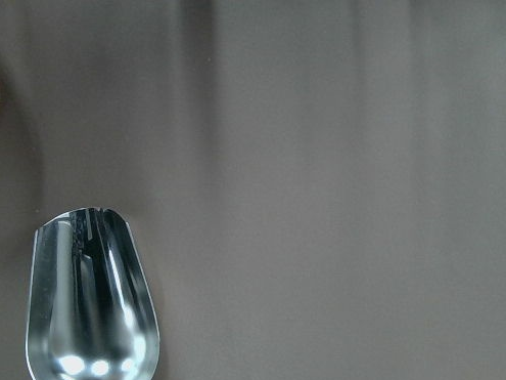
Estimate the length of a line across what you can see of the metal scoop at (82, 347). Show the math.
Actual size ~ 9.6 cm
Edges: (25, 343), (158, 354)
Size in the image = sqrt((158 - 25)**2 + (354 - 343)**2) = 133 px
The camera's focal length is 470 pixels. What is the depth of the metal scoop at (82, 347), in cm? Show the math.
Depth = focal length * actual size / size in the image = 470 * 9.6 / 133 = 33.9 cm
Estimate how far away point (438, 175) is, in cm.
35.5
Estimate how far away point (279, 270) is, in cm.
36.8
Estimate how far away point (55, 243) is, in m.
0.346
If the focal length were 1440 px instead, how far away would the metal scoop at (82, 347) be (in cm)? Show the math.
Depth = focal length * actual size / size in the image = 1440 * 9.6 / 133 = 103.9 cm
